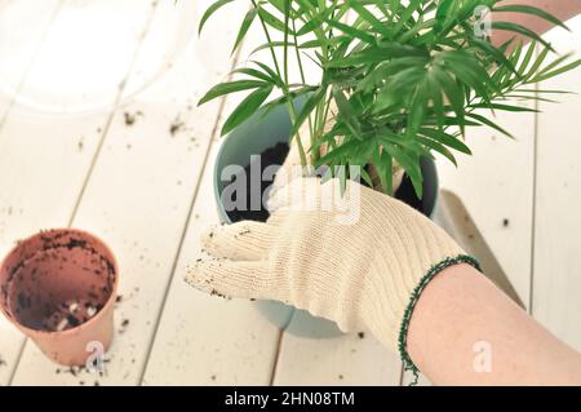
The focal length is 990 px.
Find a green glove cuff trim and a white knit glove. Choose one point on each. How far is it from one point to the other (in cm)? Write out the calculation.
Green glove cuff trim: at (413, 302), depth ≈ 64.0 cm
White knit glove: at (331, 258), depth ≈ 68.4 cm
Gap in the image plane ≈ 5.8 cm
Depth gap = 68.4 - 64.0 = 4.4 cm
Distance = √(gap in the image plane² + depth gap²) = √(5.8² + 4.4²) = 7.3 cm
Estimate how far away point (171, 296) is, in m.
0.90
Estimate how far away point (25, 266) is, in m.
0.82
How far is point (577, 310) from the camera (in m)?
0.89
